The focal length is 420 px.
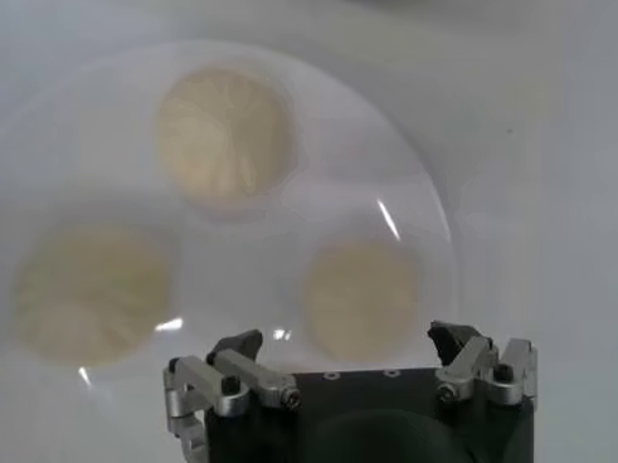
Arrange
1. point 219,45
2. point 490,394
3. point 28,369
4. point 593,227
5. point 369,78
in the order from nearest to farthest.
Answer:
point 490,394 < point 28,369 < point 219,45 < point 369,78 < point 593,227

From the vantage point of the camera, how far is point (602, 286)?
1.164ft

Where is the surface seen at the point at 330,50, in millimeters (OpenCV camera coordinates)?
(16, -131, 303)

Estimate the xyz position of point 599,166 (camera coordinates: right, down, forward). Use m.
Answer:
(0.262, -0.058, 0.361)

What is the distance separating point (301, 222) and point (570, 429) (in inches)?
11.52

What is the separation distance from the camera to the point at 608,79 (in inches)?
14.51

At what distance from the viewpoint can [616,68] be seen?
1.220 feet

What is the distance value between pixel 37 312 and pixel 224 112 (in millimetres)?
164

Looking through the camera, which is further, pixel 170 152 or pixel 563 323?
pixel 563 323

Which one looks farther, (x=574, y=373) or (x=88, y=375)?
(x=574, y=373)

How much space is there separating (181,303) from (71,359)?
70 millimetres

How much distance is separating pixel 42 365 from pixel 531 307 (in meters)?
0.354

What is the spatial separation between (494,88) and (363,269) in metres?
0.189

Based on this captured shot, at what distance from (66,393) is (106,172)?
0.134 m

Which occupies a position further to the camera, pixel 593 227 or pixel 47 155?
pixel 593 227

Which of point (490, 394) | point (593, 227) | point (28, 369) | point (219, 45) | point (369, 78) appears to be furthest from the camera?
point (593, 227)

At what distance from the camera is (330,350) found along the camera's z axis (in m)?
0.289

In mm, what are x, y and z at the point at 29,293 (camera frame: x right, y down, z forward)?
(-162, 36, 245)

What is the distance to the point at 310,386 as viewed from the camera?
0.154 metres

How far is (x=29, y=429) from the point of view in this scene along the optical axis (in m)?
0.243

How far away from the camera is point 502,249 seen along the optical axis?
33.2 cm

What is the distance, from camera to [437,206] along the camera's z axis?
0.306m

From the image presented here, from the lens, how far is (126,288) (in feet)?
0.850
